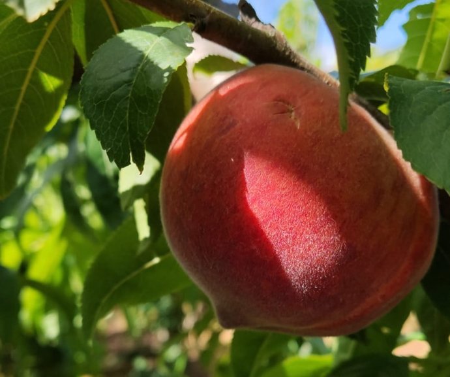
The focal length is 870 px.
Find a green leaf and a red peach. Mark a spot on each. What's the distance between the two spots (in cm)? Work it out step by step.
Green leaf: at (131, 87), depth ≈ 22.8 cm
Red peach: at (293, 208), depth ≈ 23.1 cm
Offset across the image ≈ 5.3 cm
Depth offset = 23.1 - 22.8 = 0.3 cm
Total distance = √(offset across the image² + depth offset²) = √(5.3² + 0.3²) = 5.3 cm
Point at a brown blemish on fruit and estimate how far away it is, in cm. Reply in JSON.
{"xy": [287, 111], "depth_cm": 23.8}
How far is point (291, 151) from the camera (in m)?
0.23
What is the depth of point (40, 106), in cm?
28.1
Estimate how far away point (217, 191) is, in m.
0.23
